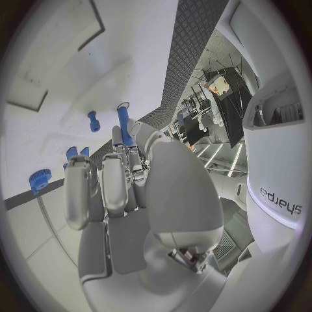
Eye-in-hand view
the spot at (x=140, y=114) camera depth = 20.1 cm.
more distant: the spot at (x=120, y=75) or the spot at (x=154, y=104) = The spot at (x=154, y=104).
the loose peg at pixel (x=93, y=121) range from camera = 9.0 cm.
the spot at (x=86, y=107) depth = 7.8 cm.
camera depth of the spot at (x=197, y=130) = 277.9 cm.
more distant of the spot at (x=95, y=139) / the spot at (x=125, y=77) = The spot at (x=95, y=139).
range the loose peg at pixel (x=93, y=121) to the spot at (x=140, y=114) = 12.7 cm.
